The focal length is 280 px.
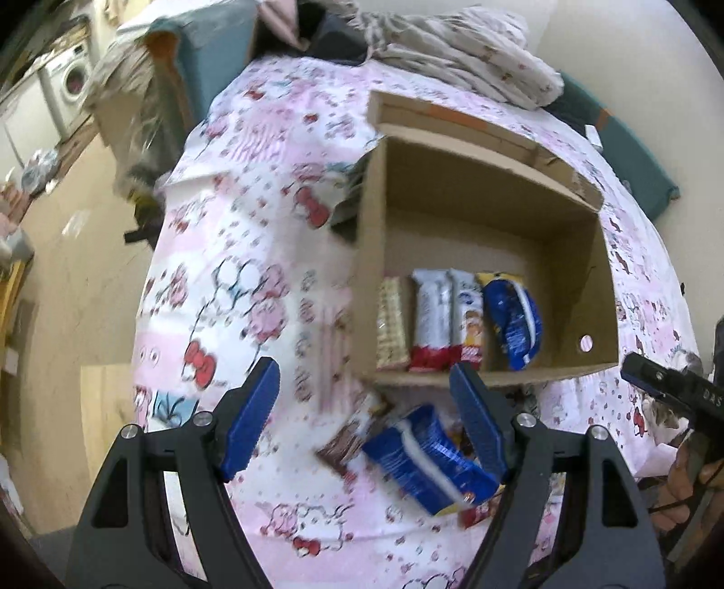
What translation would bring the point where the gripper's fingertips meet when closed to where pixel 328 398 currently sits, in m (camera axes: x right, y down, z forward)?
(-0.030, 0.058, 0.098)

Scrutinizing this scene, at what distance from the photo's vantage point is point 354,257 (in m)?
0.299

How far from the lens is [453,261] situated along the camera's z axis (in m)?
0.295

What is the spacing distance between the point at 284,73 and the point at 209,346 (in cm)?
65.6

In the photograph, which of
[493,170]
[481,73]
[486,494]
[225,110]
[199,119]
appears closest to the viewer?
[486,494]

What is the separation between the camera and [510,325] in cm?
26.4

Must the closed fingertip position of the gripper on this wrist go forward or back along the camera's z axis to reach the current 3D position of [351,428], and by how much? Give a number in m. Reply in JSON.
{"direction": "forward", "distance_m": 0.086}

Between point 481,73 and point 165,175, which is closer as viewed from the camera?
point 165,175

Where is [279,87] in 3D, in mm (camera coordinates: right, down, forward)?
(-176, -423, 449)

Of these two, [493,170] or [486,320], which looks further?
[486,320]

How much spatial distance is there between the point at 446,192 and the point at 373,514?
30.9 centimetres

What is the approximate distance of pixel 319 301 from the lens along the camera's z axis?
0.884 feet

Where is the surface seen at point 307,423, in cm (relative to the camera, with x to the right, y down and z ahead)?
(-4.8, 11.2, 21.3)

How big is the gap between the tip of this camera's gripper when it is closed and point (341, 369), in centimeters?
12.0

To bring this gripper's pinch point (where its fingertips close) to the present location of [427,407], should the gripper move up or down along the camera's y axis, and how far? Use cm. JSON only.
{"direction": "down", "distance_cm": 5.3}

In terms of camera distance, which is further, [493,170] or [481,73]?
[481,73]

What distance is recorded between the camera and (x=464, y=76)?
67.1 cm

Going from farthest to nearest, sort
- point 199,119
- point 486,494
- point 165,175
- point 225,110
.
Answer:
1. point 165,175
2. point 225,110
3. point 199,119
4. point 486,494

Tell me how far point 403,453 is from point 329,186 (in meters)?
0.303

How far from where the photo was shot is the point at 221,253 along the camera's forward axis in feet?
0.881

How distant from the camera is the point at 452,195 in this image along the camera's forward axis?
0.264 m

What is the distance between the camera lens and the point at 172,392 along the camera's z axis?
196 millimetres

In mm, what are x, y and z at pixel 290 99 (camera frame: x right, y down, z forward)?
(-135, -350, 413)

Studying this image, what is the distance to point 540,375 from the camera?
19.5 cm

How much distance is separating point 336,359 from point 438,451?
4.74 inches

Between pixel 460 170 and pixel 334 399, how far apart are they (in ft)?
0.764

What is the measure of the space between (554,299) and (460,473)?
266 mm
